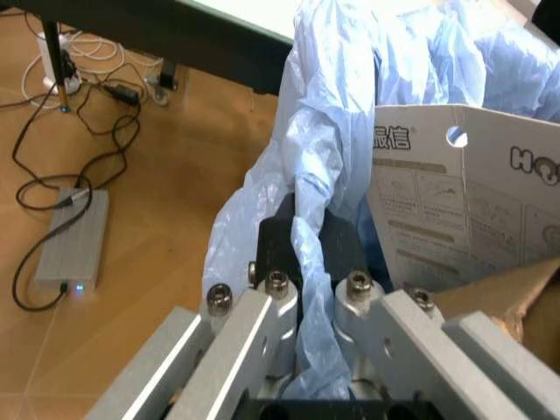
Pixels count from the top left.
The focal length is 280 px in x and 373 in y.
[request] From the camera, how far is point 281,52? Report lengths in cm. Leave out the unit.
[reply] 21.5
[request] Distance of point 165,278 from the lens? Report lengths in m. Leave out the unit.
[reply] 0.885
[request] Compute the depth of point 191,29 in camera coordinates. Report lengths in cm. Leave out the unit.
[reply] 21.1
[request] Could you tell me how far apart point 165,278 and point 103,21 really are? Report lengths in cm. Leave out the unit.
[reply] 75.3
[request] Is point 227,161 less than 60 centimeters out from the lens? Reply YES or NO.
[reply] NO
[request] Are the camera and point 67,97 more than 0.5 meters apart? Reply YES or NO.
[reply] YES
